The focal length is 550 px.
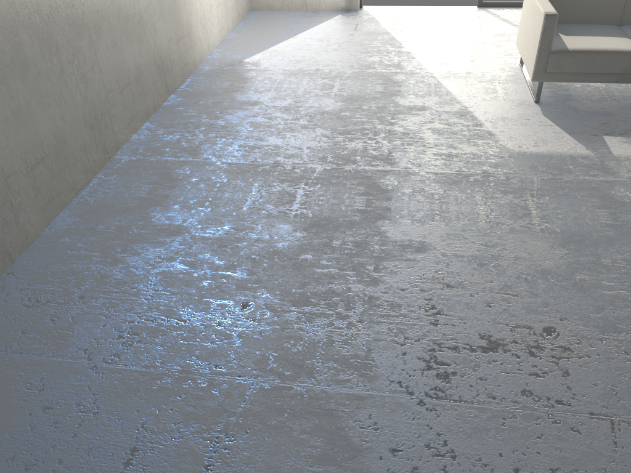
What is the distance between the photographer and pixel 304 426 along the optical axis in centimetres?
180

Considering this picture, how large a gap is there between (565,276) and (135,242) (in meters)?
1.98

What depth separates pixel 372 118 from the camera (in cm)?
369

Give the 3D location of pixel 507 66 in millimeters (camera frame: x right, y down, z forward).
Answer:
(1541, -1368, 4388)

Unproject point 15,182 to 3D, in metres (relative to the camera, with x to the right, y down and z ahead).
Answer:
(-1.39, -0.25, 2.54)

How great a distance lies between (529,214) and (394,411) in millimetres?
1388

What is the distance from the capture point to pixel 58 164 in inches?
112

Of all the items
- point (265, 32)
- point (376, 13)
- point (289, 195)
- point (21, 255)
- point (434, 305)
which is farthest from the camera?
point (376, 13)

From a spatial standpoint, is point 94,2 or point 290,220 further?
point 94,2

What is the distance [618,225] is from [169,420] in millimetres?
2200

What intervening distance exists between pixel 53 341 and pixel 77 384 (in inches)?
10.6

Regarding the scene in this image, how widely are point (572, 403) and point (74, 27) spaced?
9.60 ft

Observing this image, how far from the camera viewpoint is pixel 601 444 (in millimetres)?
1708

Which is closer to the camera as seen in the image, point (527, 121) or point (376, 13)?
point (527, 121)

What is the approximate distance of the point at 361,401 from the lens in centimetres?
187

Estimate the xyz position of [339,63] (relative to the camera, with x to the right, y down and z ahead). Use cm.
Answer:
(20, -145, 458)

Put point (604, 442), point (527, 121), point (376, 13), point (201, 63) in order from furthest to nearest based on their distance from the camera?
point (376, 13), point (201, 63), point (527, 121), point (604, 442)

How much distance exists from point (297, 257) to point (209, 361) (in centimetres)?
68

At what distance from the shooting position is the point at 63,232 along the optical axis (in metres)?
2.75

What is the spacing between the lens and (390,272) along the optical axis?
94.8 inches

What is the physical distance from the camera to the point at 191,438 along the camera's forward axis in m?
1.78

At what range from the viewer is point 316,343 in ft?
6.86

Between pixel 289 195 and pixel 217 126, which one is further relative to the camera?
pixel 217 126
